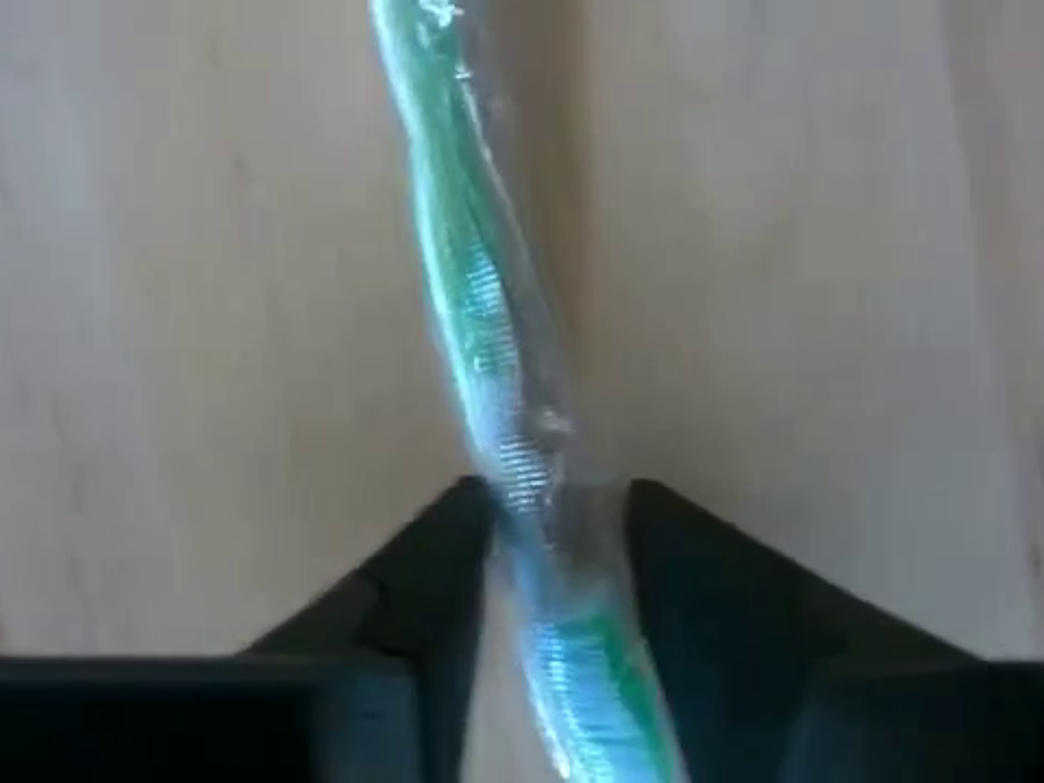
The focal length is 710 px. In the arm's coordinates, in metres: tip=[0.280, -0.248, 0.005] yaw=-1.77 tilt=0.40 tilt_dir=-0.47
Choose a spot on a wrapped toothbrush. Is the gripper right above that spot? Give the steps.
Wrapped toothbrush: at (483, 370)
Where the gripper would land: (553, 520)
Offset right in the image: about -0.012 m
Offset up in the image: about 0.022 m
Image right, in the arm's axes = (cos(yaw), sin(yaw)) = (cos(-1.77), sin(-1.77)) = (-0.198, -0.980)
Image up, in the arm's axes = (-sin(yaw), cos(yaw)) = (0.980, -0.198)
Move = offset right * image right + offset up * image up = -0.012 * (-0.198, -0.980) + 0.022 * (0.980, -0.198) = (0.024, 0.007) m
New position = tip + move = (0.280, -0.248) + (0.024, 0.007) = (0.304, -0.241) m
Length of the move = sqrt(0.024^2 + 0.007^2) = 0.025 m
Lined up (within 0.02 m)? 0.025 >= 0.02, so no
